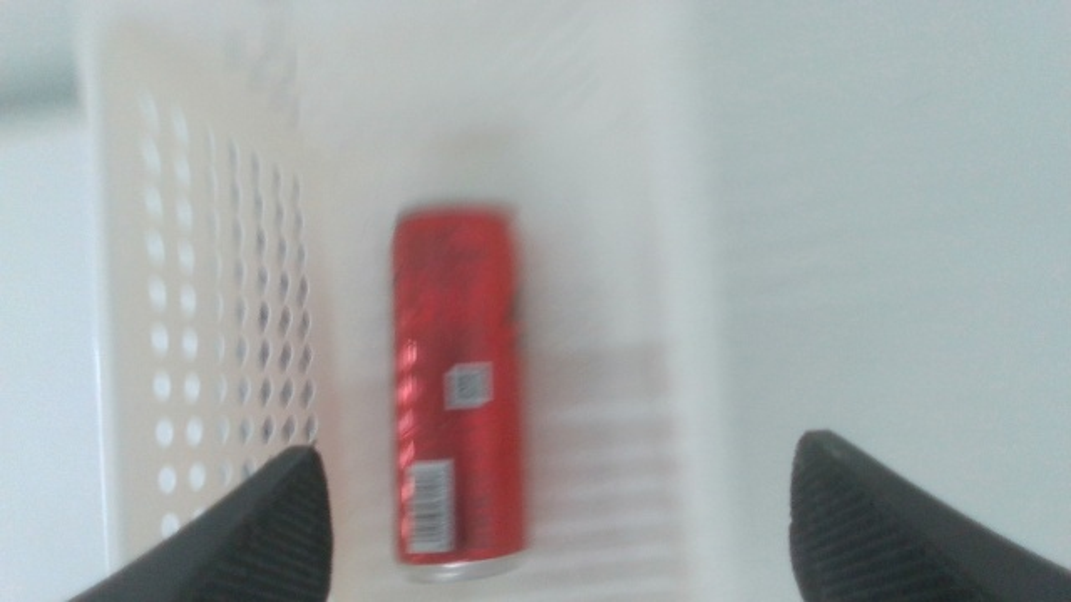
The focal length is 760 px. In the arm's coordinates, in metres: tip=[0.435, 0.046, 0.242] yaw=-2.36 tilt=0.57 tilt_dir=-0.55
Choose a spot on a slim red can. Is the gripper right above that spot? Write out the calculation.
Slim red can: pixel (459, 390)
Where the gripper would land: (629, 446)
Gap right in the image ≈ -0.055 m
Gap up in the image ≈ 0.024 m
Image right, in the arm's axes = (cos(yaw), sin(yaw)) = (cos(-2.36), sin(-2.36)) = (-0.710, -0.704)
Image up, in the arm's axes = (-sin(yaw), cos(yaw)) = (0.704, -0.710)
Move = gap right × image right + gap up × image up = -0.055 × (-0.710, -0.704) + 0.024 × (0.704, -0.710) = (0.056, 0.022) m
New position = tip + move = (0.435, 0.046) + (0.056, 0.022) = (0.491, 0.068) m
Distance to move = √(0.056² + 0.022²) = 0.060 m
Lined up (within 0.02 m)? 0.060 ≥ 0.02, so no
